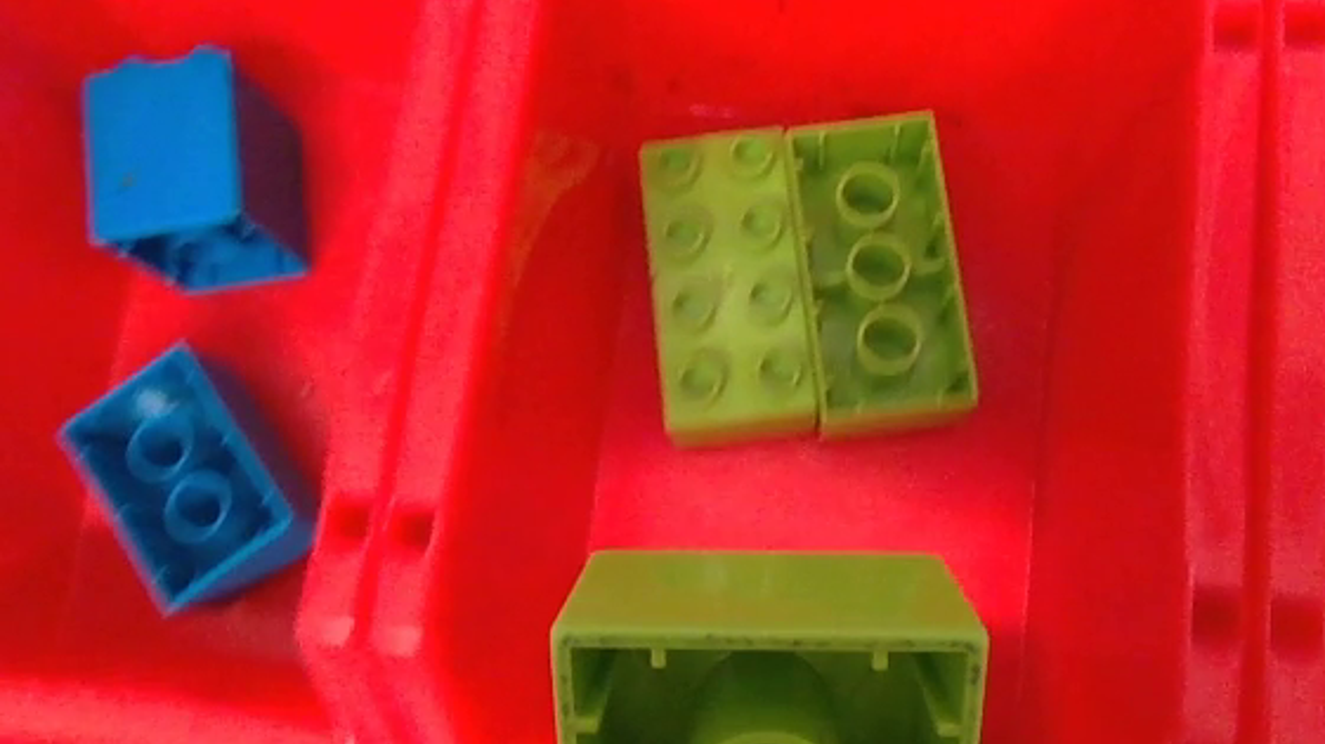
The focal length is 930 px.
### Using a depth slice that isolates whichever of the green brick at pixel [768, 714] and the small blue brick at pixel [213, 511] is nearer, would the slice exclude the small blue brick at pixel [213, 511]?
Yes

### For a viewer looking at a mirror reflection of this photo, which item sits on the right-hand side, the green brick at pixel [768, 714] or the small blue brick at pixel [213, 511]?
The small blue brick

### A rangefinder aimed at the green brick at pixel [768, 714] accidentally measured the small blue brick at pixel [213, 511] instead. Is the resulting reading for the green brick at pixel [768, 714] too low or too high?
Too high

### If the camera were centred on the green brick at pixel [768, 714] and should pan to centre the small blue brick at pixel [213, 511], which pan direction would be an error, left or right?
Right

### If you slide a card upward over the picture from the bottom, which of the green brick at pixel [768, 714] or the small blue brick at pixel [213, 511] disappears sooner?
The green brick

